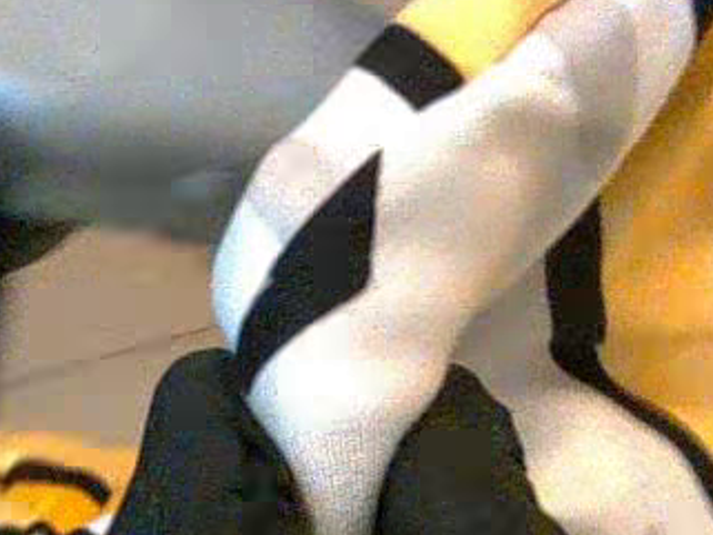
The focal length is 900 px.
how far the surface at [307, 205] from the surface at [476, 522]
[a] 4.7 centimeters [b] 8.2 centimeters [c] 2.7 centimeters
c
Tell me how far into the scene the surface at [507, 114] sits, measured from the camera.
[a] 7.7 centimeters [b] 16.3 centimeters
a
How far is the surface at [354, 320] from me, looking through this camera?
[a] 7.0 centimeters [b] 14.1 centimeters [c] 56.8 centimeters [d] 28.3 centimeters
a
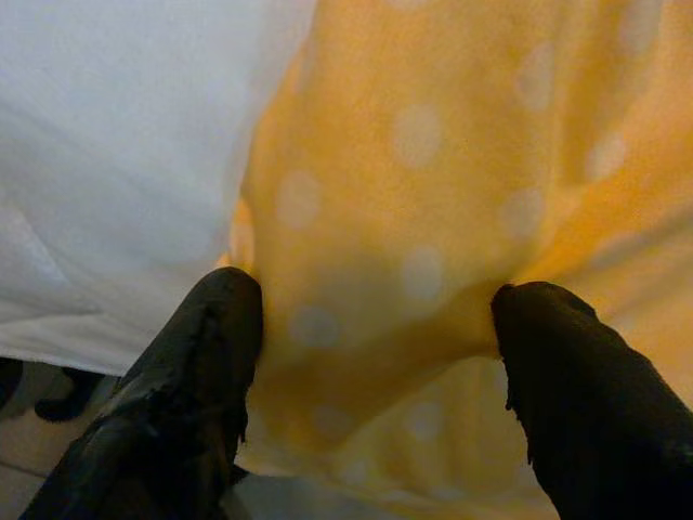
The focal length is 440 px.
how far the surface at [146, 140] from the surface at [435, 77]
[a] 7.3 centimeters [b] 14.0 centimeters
a
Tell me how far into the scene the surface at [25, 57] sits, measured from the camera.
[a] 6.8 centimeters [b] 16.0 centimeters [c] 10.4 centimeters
c
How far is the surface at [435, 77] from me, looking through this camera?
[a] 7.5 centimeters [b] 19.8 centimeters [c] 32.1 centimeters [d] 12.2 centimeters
a
